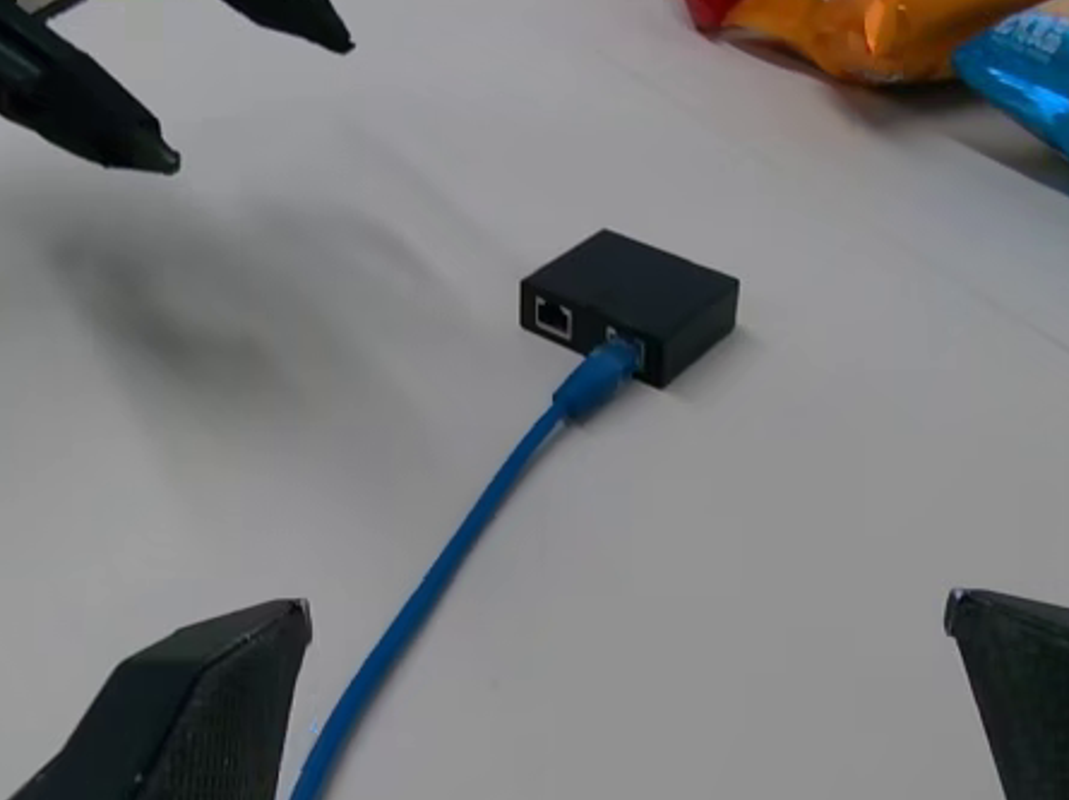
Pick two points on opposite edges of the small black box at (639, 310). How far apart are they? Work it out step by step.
True size ≈ 6.0 cm
Opposite edges: (539, 272), (716, 340)
Size in the image = sqrt((716 - 539)^2 + (340 - 272)^2) = 190 px
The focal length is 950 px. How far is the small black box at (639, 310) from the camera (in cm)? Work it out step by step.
Depth = focal length * true size / size in the image = 950 * 6.0 / 190 = 30.0 cm
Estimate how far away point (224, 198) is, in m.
0.362
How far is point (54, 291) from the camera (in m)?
0.316
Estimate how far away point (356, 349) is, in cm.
29.7
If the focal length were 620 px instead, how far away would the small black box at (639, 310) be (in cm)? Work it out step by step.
Depth = focal length * true size / size in the image = 620 * 6.0 / 190 = 19.6 cm
